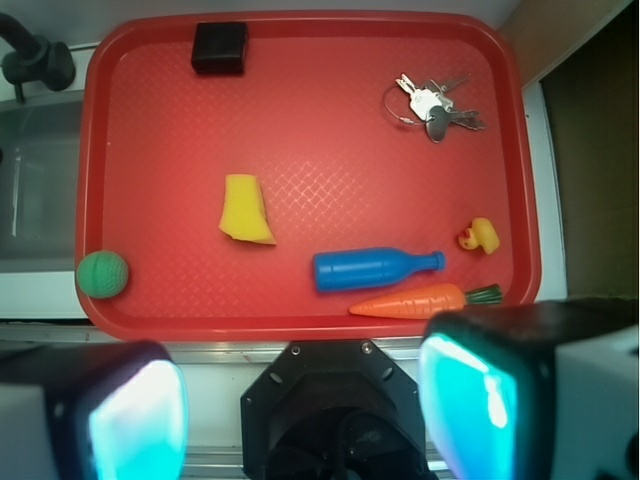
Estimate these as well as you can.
Input: Judging by the image, how wide do you think the bottle is? Roughly is fine.
Output: 3 centimetres.
Input: Give me the range from the camera to the bottle. Roughly is fine.
Output: 26 centimetres.
Input: I'm curious how long the bottle is. Roughly is fine.
Output: 11 centimetres.
Input: From the carrot @ (410,300), how far is the bottle @ (370,268)? Roughly is fine.
Output: 4 centimetres.
